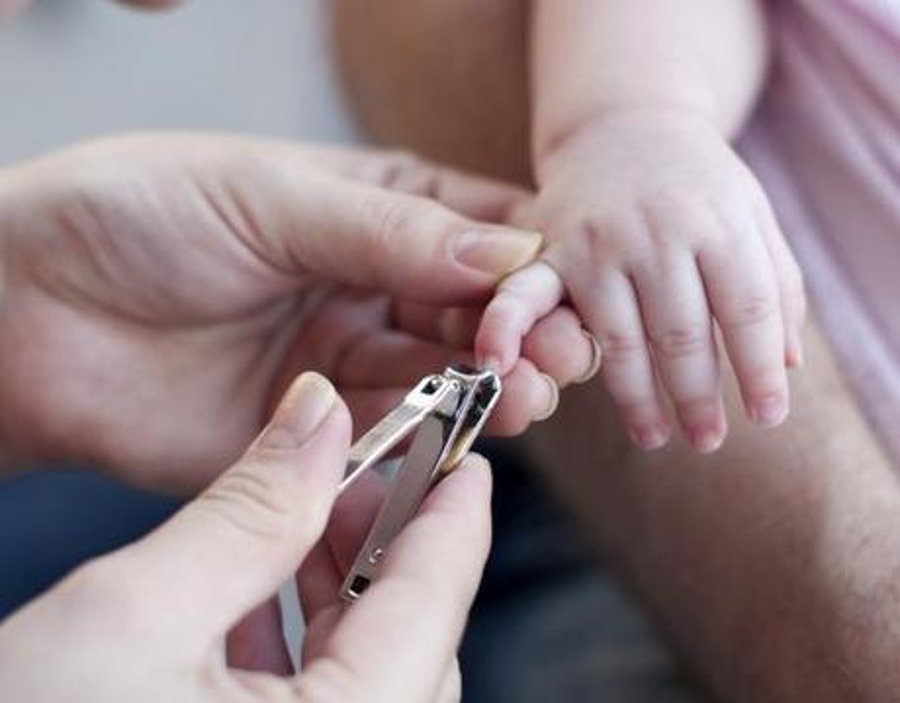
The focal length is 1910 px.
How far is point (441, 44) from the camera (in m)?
0.526
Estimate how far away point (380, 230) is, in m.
0.414
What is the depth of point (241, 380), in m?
0.469
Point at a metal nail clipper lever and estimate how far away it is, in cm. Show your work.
Location: (425, 457)
Endpoints: (341, 594), (470, 369)
Apparent size = √((470 − 341)² + (594 − 369)²) = 259 px
Actual size ≈ 5.0 cm
Distance from the camera = focal length × actual size / apparent size = 1910 × 5.0 / 259 = 36.9 cm
